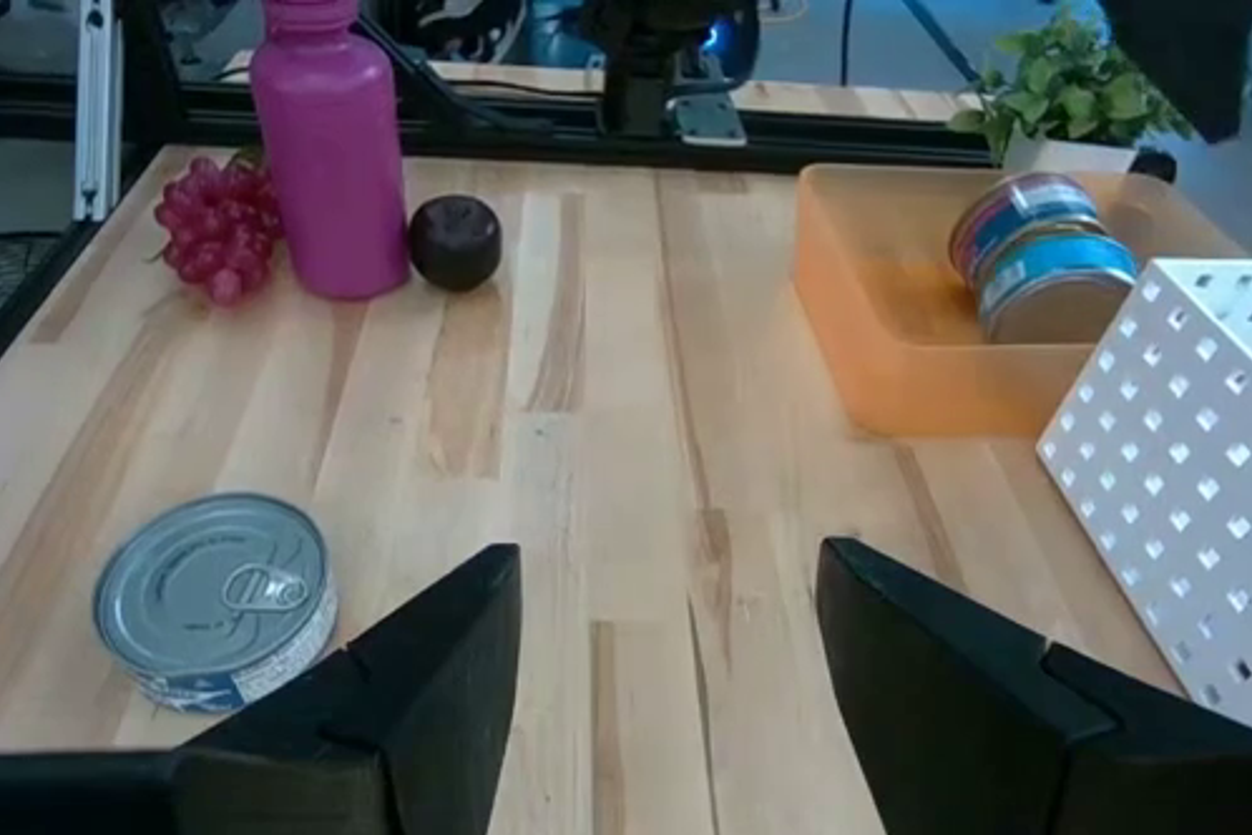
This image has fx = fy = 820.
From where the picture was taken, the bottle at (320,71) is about 41 centimetres away.
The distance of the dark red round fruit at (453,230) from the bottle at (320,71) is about 11 centimetres.
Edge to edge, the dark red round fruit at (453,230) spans 5 centimetres.
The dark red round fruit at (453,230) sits 48 centimetres from the camera.
